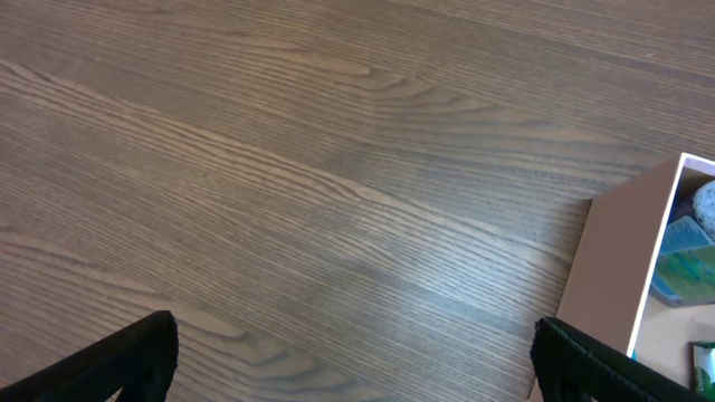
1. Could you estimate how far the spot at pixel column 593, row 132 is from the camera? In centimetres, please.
approximately 34.0 centimetres
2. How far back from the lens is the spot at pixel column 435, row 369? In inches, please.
approximately 11.7 inches
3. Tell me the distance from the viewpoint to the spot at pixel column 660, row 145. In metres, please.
approximately 0.332 metres
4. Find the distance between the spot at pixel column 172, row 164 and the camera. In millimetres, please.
approximately 366 millimetres
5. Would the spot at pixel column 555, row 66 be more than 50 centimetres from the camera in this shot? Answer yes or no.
no
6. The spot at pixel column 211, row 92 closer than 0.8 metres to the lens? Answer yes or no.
yes
